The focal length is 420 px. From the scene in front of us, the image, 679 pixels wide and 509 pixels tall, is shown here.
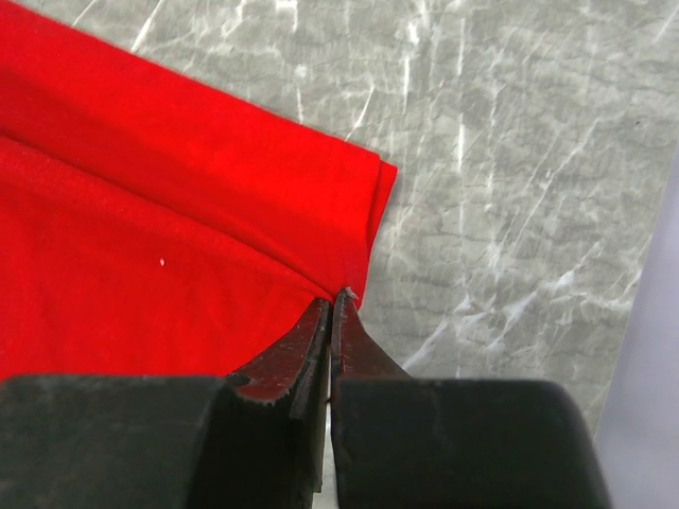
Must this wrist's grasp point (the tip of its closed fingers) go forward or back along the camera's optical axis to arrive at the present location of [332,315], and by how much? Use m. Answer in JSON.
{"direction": "back", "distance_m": 0.029}

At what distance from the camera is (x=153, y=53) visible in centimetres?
16.9

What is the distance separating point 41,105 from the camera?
0.16 m

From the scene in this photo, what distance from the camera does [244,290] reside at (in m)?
0.17

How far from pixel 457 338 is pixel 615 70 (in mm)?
154

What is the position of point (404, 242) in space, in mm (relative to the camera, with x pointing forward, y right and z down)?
(187, 25, -5)

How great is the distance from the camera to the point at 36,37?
0.16 m

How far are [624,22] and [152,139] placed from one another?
22.9 centimetres

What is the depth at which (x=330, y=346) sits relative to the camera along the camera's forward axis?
10.2 cm

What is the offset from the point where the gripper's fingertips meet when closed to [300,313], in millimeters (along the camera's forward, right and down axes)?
(27, -14, 7)

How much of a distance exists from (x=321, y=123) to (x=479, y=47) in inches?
3.27

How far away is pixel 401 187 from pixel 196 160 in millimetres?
87

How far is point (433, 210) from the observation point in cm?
18.9

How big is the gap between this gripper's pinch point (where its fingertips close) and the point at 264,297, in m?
0.04

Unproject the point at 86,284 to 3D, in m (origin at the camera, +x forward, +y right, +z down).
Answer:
(0.166, -0.105, 0.013)

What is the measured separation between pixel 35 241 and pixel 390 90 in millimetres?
159

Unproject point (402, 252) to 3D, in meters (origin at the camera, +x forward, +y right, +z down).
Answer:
(0.187, 0.024, 0.000)

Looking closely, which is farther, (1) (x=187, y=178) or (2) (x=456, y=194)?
(2) (x=456, y=194)

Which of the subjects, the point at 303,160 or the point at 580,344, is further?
the point at 580,344

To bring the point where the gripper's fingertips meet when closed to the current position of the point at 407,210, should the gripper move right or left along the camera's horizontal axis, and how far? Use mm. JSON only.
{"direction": "right", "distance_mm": 32}

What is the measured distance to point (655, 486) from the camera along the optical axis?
7.86 inches

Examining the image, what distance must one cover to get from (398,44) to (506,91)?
0.182 ft

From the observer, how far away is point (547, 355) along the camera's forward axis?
199mm

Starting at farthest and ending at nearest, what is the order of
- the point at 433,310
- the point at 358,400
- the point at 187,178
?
the point at 433,310, the point at 187,178, the point at 358,400

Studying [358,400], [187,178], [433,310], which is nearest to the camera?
[358,400]

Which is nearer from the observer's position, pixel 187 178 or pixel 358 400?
pixel 358 400

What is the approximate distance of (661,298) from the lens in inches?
8.25
